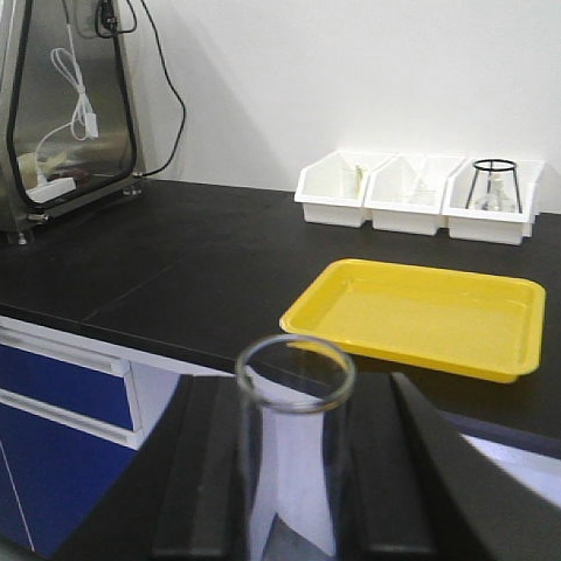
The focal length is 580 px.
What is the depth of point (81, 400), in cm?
102.6
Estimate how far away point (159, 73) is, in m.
1.564
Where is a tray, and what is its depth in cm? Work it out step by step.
Position in the image: (469, 324)
Endpoints: (293, 303), (542, 334)
Size in the image = sqrt((542 - 293)^2 + (334 - 303)^2) = 251 px
Real size ≈ 33.5 cm
Distance from the camera = focal length * real size / size in the image = 580 * 33.5 / 251 = 77.4 cm
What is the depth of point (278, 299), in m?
0.940
